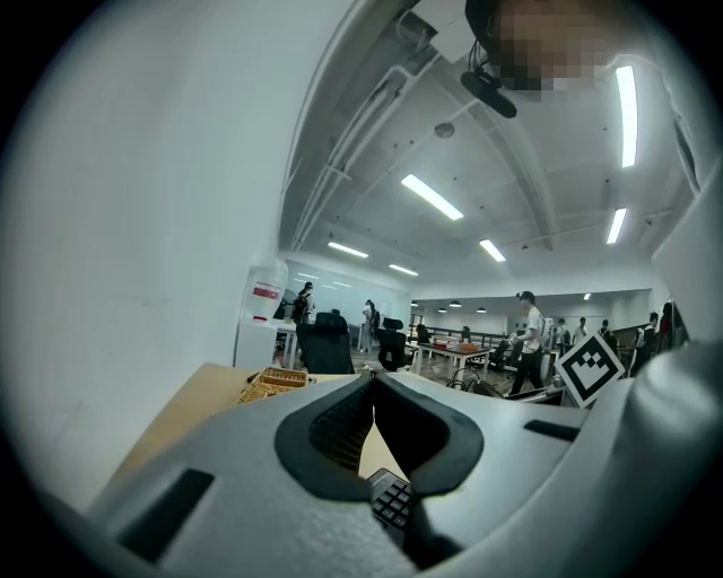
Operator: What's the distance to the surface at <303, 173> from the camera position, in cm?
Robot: 285.8 cm
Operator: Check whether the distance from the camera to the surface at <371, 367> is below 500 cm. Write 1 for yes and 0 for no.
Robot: 1
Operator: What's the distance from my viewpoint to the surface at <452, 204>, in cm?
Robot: 222.8 cm
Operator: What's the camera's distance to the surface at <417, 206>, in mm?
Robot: 3513 mm
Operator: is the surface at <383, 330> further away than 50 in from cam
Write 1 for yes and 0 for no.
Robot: 1
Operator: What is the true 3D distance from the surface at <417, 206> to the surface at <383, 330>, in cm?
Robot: 281.0 cm
